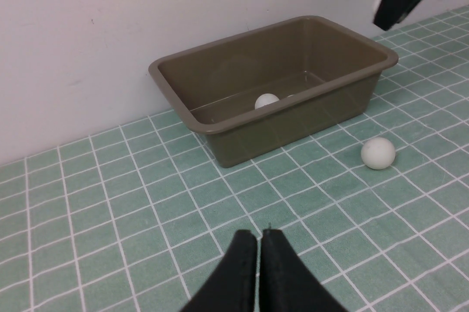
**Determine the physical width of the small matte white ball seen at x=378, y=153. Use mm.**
40

